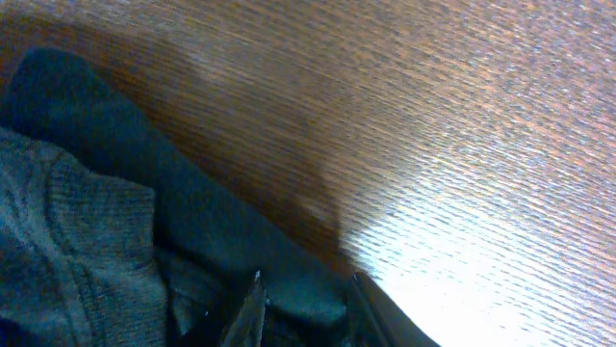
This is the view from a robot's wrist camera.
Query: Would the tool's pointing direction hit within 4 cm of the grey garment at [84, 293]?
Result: No
